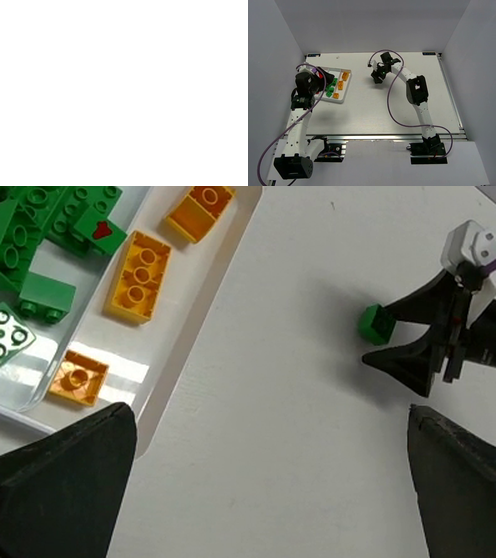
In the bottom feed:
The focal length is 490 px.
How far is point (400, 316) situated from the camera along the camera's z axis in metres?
0.524

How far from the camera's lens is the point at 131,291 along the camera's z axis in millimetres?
384

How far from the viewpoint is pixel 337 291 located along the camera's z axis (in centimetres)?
51.6

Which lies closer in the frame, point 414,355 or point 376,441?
point 414,355

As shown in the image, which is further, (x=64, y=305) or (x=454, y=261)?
(x=454, y=261)

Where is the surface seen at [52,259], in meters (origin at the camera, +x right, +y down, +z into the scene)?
(-0.142, -0.082, 0.365)

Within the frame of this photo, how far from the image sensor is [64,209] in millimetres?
359

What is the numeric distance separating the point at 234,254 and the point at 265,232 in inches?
3.24

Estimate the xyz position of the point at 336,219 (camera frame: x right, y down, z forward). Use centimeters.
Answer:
(9.8, -16.7, 52.7)

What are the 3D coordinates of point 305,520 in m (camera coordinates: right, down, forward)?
(0.055, 0.141, 0.462)

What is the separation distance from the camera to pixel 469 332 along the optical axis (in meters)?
0.423

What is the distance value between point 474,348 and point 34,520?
421mm

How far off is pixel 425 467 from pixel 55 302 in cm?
27.7

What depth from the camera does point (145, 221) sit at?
16.07 inches

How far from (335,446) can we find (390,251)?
0.246m

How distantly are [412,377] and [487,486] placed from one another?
0.415 metres

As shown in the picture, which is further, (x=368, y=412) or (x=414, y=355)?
(x=368, y=412)

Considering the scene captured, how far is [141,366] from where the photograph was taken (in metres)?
0.393

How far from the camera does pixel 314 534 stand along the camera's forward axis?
0.466 m

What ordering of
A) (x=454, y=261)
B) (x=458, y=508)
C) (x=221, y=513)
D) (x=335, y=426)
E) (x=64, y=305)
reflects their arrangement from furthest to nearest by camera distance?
(x=335, y=426), (x=221, y=513), (x=454, y=261), (x=64, y=305), (x=458, y=508)

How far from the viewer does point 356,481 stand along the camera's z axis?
50.2 cm

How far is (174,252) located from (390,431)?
0.301 meters

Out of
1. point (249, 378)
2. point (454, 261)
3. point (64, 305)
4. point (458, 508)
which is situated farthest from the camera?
point (249, 378)
